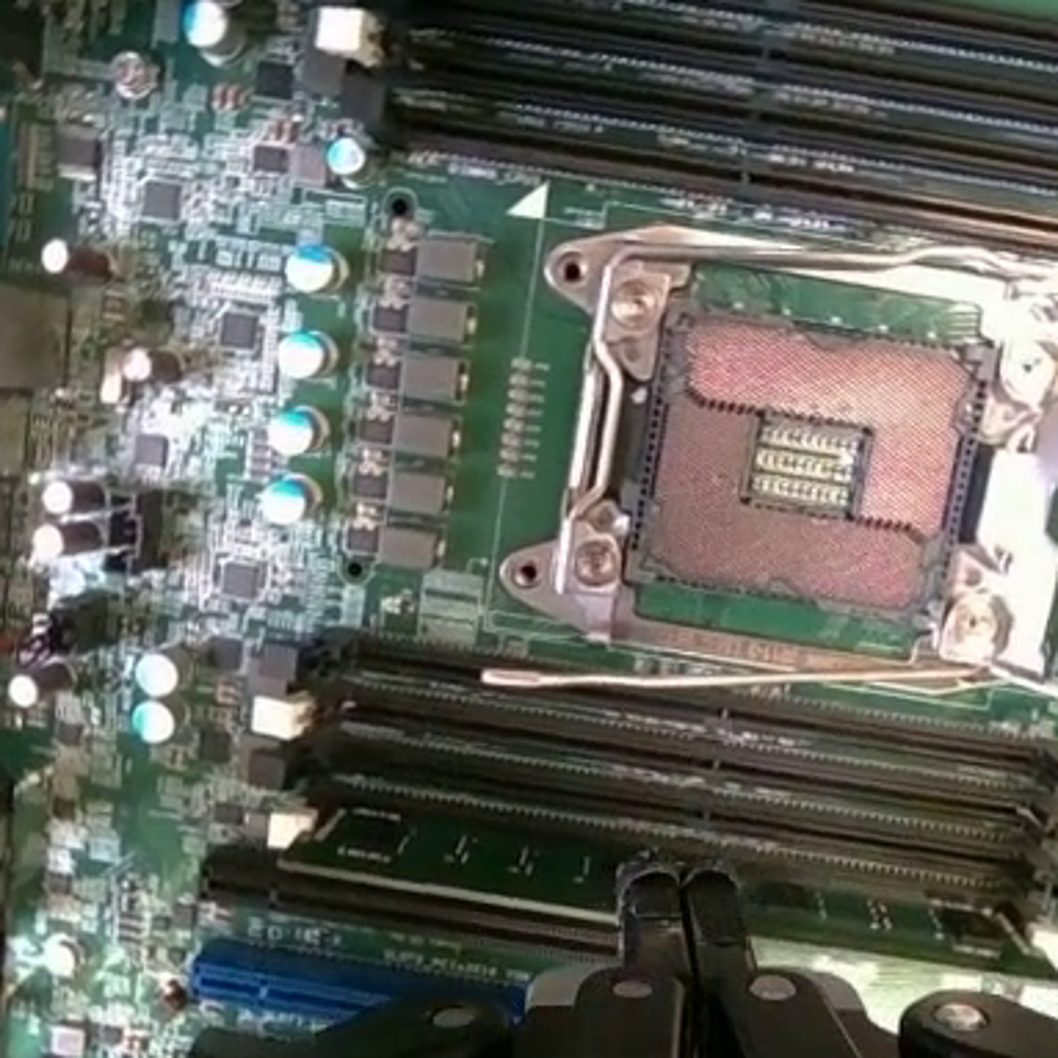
* **required jaw opening for the processor chip at 808,451:** 5.7 cm
